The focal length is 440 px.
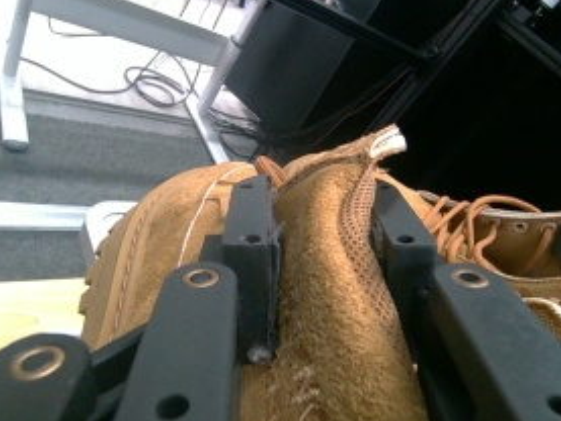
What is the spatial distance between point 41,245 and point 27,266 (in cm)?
7.6

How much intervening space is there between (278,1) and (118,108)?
0.924m

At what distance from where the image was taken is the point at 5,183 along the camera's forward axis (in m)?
1.207

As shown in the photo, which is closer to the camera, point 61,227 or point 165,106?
point 61,227

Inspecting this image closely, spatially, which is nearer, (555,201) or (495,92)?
(555,201)

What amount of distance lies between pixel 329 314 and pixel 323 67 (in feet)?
5.659

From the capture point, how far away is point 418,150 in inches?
62.07

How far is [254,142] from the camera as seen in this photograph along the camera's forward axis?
2127 millimetres

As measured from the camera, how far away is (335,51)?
1644 millimetres

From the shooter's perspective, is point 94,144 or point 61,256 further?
point 94,144

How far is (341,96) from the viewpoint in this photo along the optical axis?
1740mm

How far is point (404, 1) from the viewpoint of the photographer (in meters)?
1.442

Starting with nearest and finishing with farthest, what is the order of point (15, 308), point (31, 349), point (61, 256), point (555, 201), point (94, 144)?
1. point (31, 349)
2. point (15, 308)
3. point (61, 256)
4. point (555, 201)
5. point (94, 144)

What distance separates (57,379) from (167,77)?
7.129 feet

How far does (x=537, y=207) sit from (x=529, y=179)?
8.9 cm

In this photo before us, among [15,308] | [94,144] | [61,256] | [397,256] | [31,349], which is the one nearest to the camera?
[31,349]

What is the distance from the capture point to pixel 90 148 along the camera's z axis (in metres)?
1.482

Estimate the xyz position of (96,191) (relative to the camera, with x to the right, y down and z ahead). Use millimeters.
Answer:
(-571, -59, 1366)

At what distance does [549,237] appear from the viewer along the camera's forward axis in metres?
0.280

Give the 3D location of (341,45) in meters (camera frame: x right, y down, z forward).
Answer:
(0.223, -0.605, 1.618)

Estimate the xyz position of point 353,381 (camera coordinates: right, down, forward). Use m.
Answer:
(0.012, 0.028, 0.072)

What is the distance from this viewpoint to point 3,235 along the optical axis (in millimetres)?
1100

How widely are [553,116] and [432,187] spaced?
0.438 m
